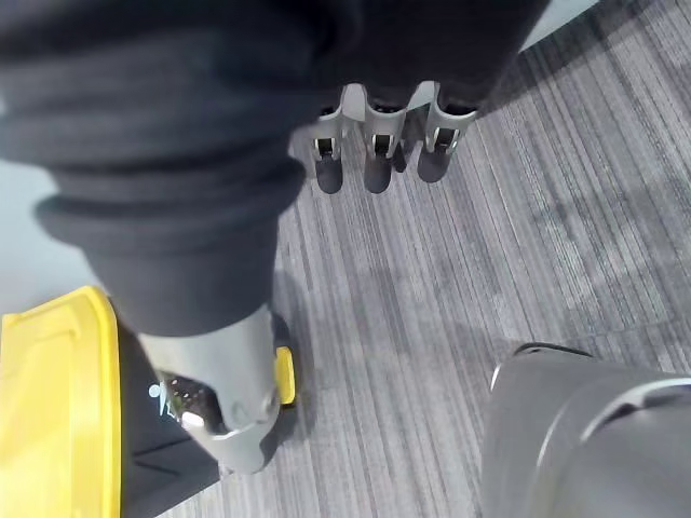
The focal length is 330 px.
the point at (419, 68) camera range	62 mm
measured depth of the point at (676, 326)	427 mm
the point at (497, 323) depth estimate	544 mm
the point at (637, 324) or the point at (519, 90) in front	the point at (637, 324)
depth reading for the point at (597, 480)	164 mm
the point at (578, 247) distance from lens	503 mm
